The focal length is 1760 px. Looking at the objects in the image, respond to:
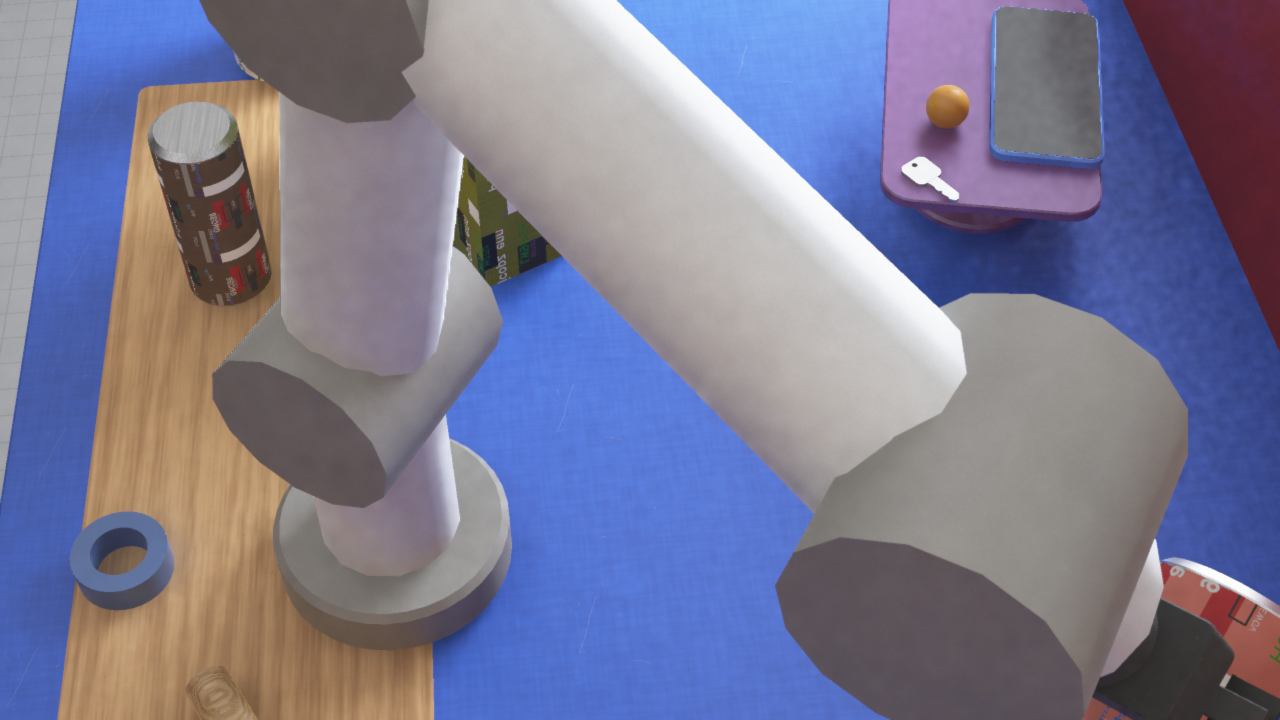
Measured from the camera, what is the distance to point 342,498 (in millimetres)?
869

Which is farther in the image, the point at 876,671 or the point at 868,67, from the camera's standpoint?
the point at 868,67

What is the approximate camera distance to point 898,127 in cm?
111.2

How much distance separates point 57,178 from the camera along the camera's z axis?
3.957 feet

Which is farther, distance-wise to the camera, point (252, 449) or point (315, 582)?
point (315, 582)

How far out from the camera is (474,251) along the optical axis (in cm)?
112.8

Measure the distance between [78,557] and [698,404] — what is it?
0.37 meters

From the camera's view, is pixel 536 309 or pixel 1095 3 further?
pixel 1095 3

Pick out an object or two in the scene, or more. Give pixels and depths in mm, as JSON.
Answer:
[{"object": "phone", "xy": [1046, 88], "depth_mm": 1124}]

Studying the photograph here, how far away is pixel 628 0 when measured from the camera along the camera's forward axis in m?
1.33

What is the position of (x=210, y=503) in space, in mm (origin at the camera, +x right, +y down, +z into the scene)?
(-252, 84, 1032)

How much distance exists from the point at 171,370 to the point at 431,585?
0.841ft

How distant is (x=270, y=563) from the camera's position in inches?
39.56

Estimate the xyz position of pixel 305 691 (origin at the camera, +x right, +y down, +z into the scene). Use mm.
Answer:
(-181, 179, 952)

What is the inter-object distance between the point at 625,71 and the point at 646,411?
19.98 inches

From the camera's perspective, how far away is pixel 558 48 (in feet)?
1.92

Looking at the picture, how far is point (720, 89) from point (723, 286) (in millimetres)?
726

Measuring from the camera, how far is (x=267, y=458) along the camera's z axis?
0.88 metres
